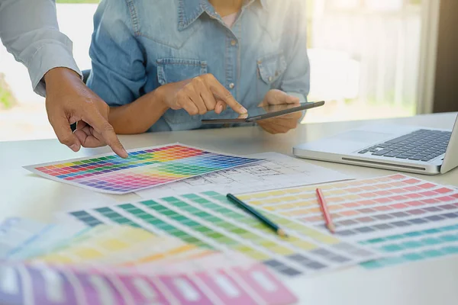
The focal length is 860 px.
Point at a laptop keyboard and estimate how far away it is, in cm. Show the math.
Position in the image: (414, 146)
Edge pixels: (359, 152), (449, 141)
Apparent span = sqrt((449 - 359)**2 + (152 - 141)**2) = 91 px
True span ~ 17.0 cm
Depth = focal length * true span / apparent span = 860 * 17.0 / 91 = 160.7 cm
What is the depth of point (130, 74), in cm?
197.7
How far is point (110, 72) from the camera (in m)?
1.963
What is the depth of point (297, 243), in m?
1.132
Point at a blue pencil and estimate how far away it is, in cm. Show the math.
Position in the image: (257, 215)
Edge pixels: (227, 194), (287, 236)
Apparent span = sqrt((287 - 227)**2 + (236 - 194)**2) = 73 px
True span ~ 10.2 cm
Depth = focal length * true span / apparent span = 860 * 10.2 / 73 = 120.2 cm
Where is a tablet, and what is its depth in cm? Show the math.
Position in the image: (264, 113)
Edge pixels: (203, 123), (324, 103)
Apparent span = sqrt((324 - 203)**2 + (123 - 103)**2) = 123 px
True span ~ 22.9 cm
Depth = focal length * true span / apparent span = 860 * 22.9 / 123 = 160.1 cm
